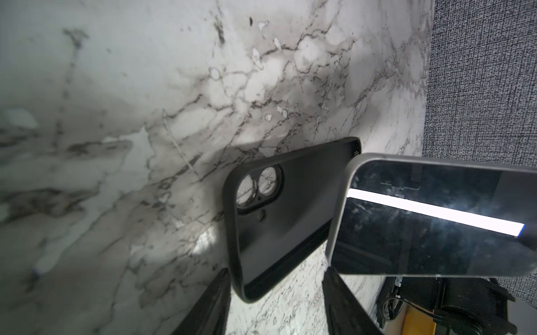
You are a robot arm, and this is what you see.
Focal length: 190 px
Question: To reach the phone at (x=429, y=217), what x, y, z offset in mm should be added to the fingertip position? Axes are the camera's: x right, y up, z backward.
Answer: (84, 28, -7)

